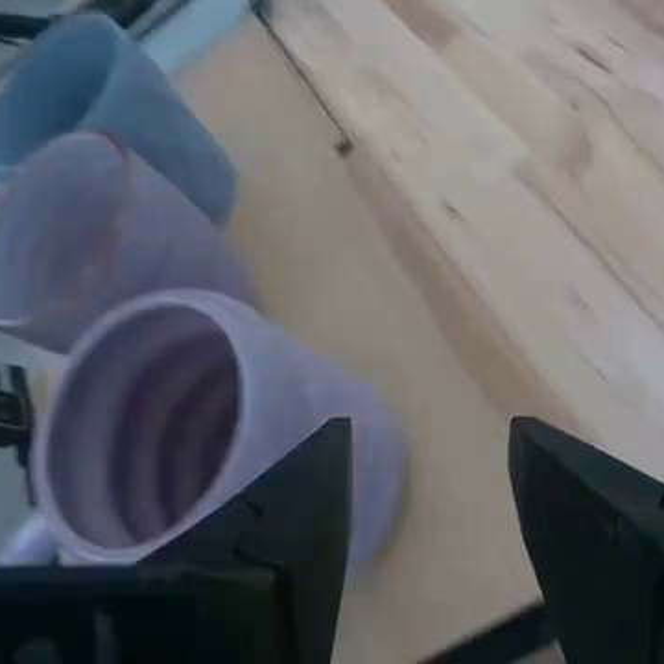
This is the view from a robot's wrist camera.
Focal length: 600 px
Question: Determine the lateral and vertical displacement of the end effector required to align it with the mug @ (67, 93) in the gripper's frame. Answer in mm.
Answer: 167 mm left, 65 mm up

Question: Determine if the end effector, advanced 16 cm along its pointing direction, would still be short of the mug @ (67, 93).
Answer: yep

